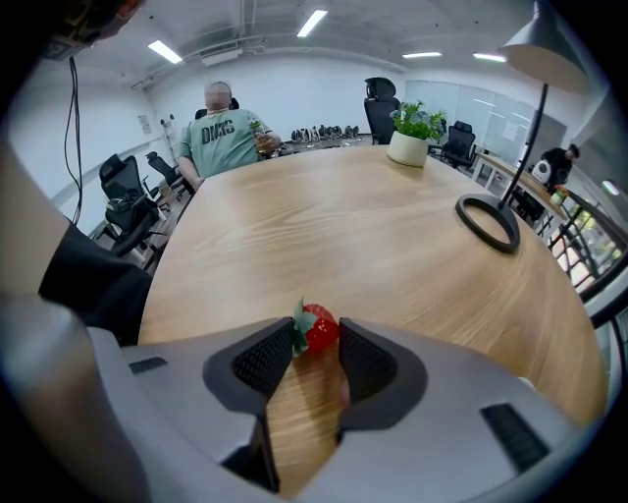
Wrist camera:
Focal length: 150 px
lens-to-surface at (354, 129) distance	410.1 cm
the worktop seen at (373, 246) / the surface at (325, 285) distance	7.4 cm
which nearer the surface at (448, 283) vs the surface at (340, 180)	The surface at (448, 283)
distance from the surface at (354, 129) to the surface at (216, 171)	529.7 cm
